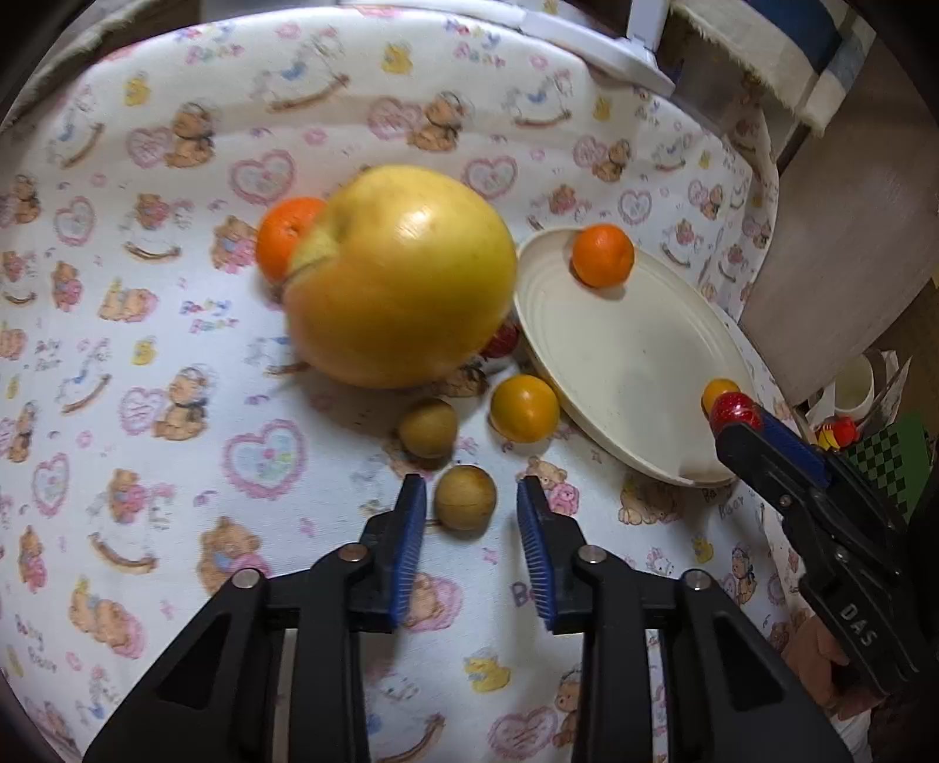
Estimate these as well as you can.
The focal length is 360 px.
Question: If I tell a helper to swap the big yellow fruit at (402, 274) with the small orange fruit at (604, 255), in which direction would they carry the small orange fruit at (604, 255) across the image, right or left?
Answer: Left

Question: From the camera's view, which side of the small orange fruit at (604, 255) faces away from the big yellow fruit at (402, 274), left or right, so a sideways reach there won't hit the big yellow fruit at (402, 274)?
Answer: Right

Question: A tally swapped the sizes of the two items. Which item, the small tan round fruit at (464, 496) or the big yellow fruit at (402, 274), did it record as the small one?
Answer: The big yellow fruit

